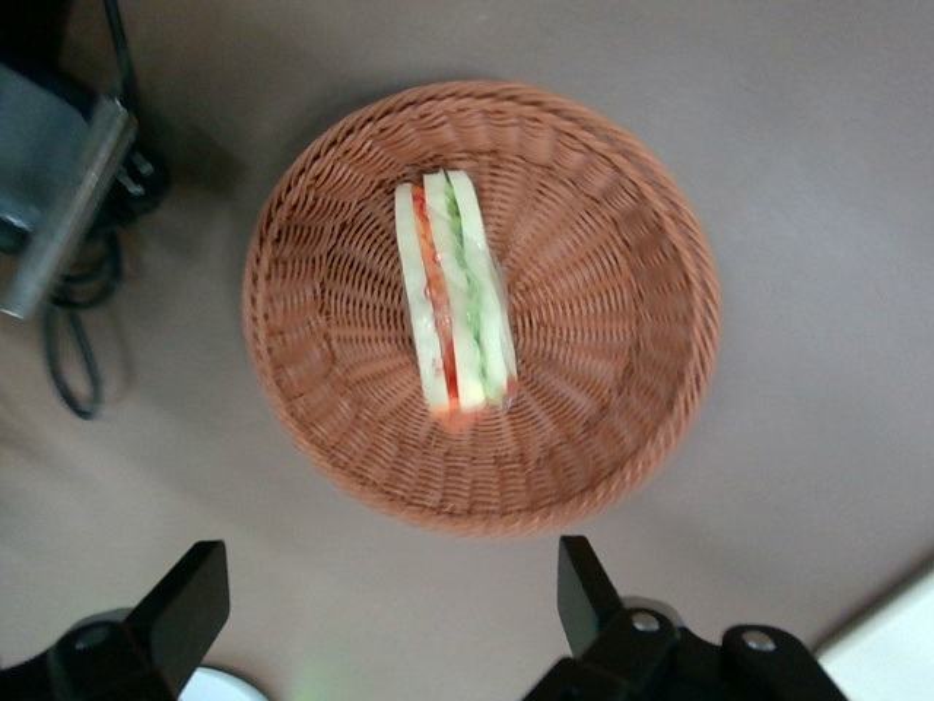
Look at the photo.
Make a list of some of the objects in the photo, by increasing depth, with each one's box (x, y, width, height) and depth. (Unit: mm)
wrapped sandwich: [395, 171, 122, 260], 303 mm
brown wicker basket: [244, 80, 475, 456], 367 mm

